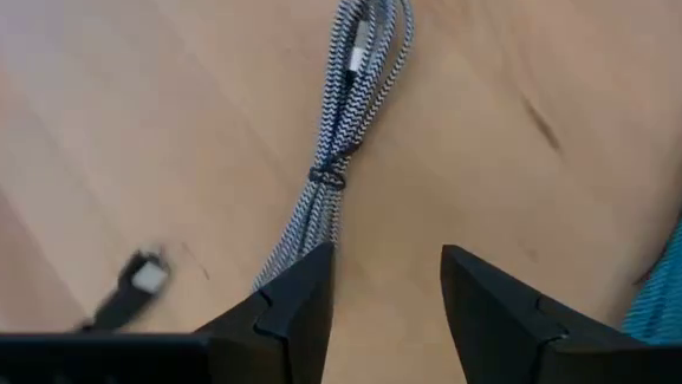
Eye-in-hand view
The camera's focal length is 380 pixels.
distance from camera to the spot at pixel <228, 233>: 192 millimeters
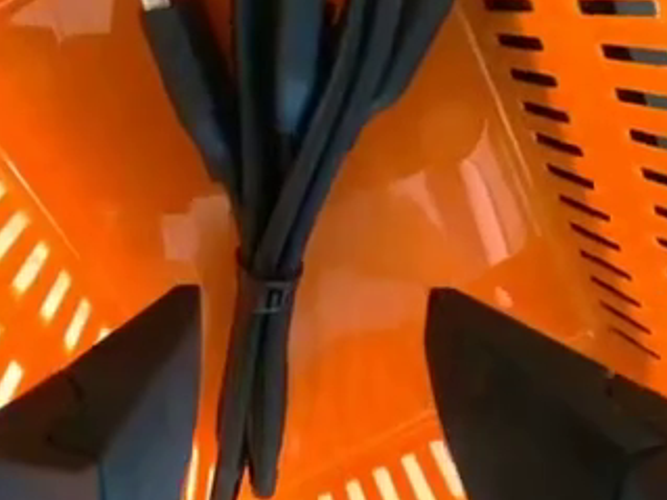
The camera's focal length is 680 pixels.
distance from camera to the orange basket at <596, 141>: 123 millimeters
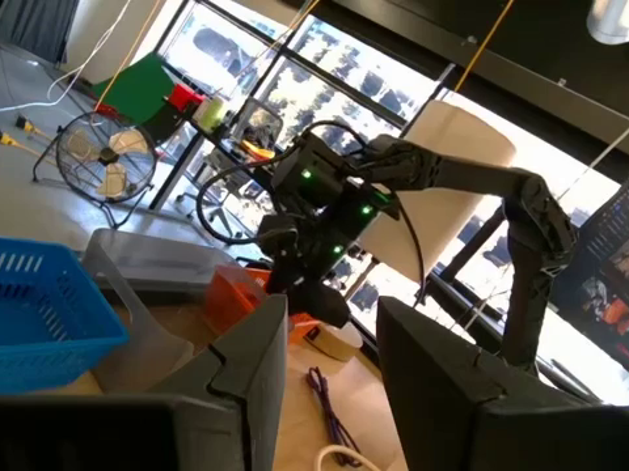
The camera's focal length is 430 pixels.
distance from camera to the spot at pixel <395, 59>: 3783 millimeters
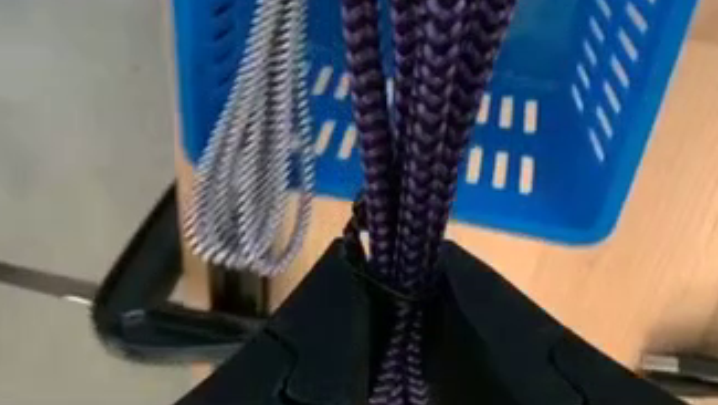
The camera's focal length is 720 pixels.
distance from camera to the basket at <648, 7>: 156 millimeters
